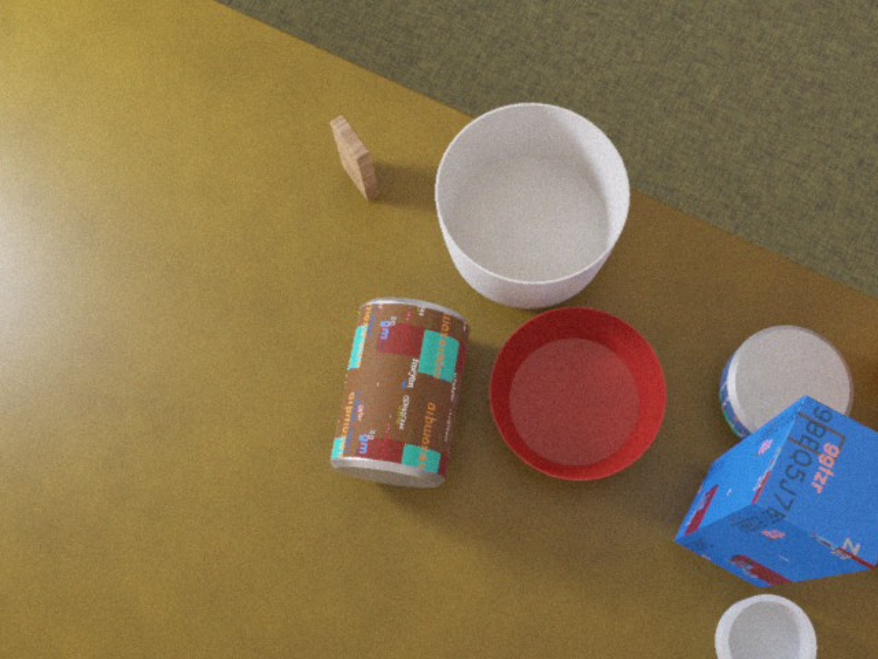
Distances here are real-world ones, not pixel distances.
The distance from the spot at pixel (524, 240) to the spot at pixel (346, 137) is 0.146 m.
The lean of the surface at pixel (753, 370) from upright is 90°.
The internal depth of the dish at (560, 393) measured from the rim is 0.030 m.
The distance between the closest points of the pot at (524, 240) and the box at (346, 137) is 0.047 m.
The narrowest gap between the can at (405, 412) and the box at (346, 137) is 0.090 m.
